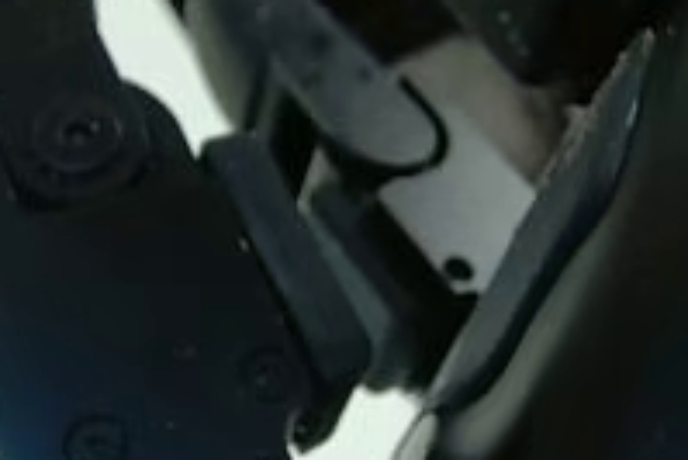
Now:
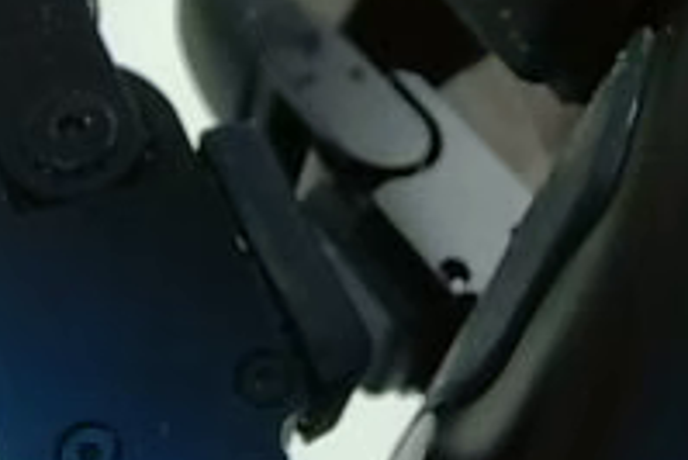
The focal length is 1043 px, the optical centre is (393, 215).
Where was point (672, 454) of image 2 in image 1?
on the gripper
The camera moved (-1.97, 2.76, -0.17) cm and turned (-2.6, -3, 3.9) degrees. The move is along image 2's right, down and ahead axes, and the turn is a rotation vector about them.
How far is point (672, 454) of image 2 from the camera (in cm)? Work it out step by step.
Match in image 1: it moves with the camera, so can't triangulate
Depth by eye ≈ 5.5 cm
